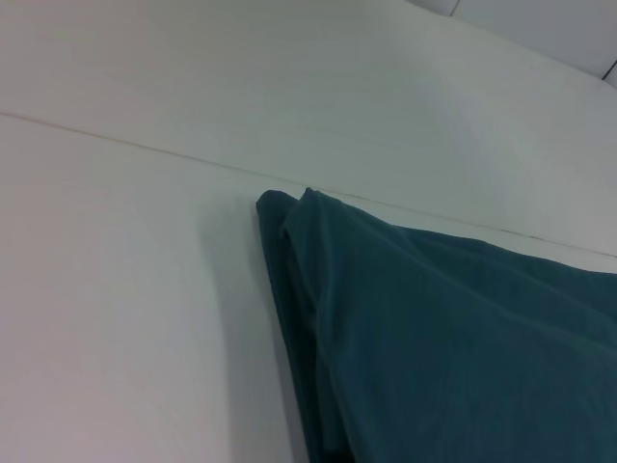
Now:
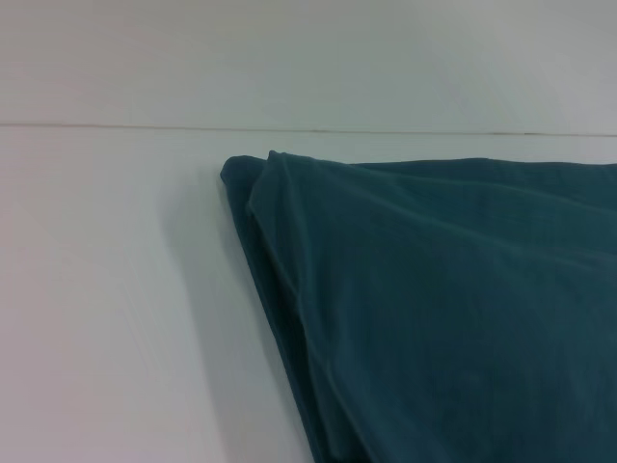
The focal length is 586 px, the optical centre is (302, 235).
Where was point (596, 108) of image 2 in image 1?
[581, 221]
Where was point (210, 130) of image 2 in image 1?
[249, 169]
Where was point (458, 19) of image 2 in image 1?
[468, 124]
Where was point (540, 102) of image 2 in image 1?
[533, 206]
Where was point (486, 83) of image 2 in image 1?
[487, 180]
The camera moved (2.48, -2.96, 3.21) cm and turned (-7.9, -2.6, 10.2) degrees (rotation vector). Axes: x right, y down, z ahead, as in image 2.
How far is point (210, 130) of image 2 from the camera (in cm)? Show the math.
In image 1: (249, 169)
Lens distortion: small
Without the rotation = (249, 169) rotated by (7.9, 2.6, -10.2) degrees = (256, 95)
Parallax in x = 256 - 210 = 46 px
Pixels from centre = 256 - 302 = -46 px
Depth = (focal length · move right - pixels from centre · move ahead) / parallax = (586 · 2.48 - (-46) · 3.21) / 46 = (1453.28 - (-147.66)) / 46 = 1600.94 / 46 = 34.8 cm
